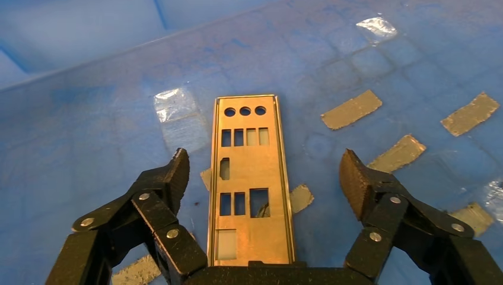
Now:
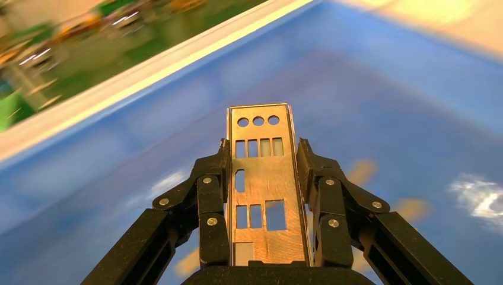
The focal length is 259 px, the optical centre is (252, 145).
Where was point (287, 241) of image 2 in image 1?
moved
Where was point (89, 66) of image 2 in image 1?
out of view
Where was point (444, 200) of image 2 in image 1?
out of view
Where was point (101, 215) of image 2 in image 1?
[122, 91]
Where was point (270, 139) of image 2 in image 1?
moved
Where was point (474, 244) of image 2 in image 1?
out of view
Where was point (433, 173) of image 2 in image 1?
out of view
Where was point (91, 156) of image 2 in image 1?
[121, 13]
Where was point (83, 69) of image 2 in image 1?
out of view
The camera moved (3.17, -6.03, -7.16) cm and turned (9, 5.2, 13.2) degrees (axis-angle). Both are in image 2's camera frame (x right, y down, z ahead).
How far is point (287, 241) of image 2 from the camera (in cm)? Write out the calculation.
Same point in image 1: it moved, so can't triangulate
Estimated depth ≈ 13.5 cm
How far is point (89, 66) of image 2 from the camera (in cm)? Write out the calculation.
Same point in image 1: out of view, so can't triangulate
Estimated depth ≈ 170.7 cm
